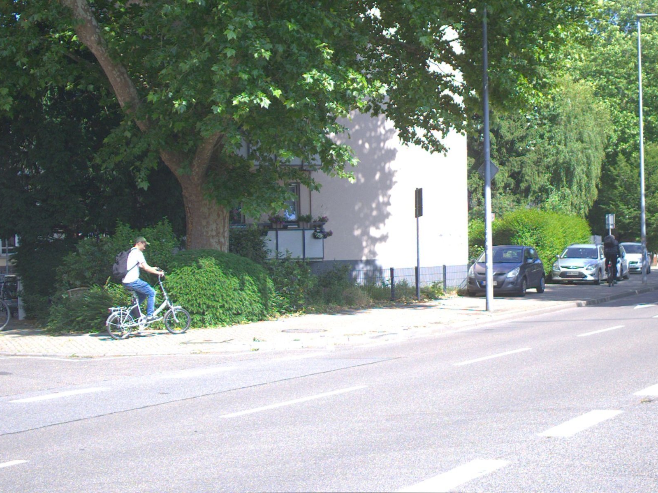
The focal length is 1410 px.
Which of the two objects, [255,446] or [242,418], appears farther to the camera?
[242,418]

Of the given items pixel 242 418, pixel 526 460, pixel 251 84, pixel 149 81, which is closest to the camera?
pixel 526 460

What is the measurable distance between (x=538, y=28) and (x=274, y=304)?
9.74 metres

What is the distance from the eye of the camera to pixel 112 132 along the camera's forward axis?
3500 cm

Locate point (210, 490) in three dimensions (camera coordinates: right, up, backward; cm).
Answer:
(-74, -152, -884)

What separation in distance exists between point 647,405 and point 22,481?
6.02m

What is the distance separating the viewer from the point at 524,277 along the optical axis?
4086cm

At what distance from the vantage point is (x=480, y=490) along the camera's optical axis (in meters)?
8.50

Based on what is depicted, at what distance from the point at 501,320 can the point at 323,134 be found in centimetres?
605

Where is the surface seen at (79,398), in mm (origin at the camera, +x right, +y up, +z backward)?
(-2695, -1630, -15242)

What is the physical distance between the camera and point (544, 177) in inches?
2985

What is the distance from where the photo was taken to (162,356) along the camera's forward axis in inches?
863

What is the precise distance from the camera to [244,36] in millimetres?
23791

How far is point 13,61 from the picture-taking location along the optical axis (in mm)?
30241

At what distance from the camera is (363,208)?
43.5m

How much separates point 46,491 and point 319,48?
62.5 feet

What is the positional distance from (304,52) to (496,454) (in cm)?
1619

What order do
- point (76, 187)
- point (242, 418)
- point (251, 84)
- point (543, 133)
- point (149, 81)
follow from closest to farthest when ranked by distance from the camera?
point (242, 418) → point (251, 84) → point (149, 81) → point (76, 187) → point (543, 133)

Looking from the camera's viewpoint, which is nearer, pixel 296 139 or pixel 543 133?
pixel 296 139

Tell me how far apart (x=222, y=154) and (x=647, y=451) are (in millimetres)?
21417

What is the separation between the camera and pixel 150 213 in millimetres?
34505

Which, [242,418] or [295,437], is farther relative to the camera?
[242,418]

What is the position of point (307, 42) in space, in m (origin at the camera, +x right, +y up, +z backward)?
(-0.39, 3.68, -25.56)
